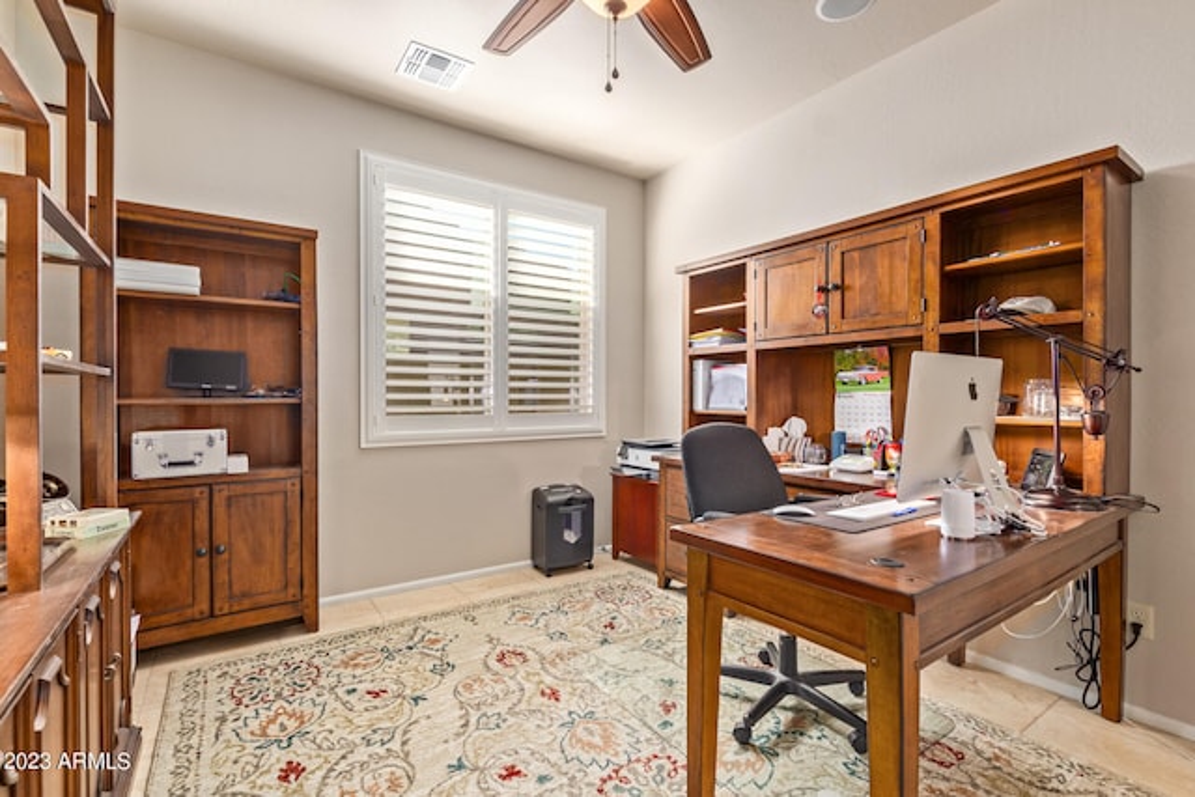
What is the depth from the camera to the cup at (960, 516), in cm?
159.9
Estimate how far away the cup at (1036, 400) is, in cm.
245.7
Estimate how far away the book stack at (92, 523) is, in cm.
170.2
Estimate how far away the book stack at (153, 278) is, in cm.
260.9
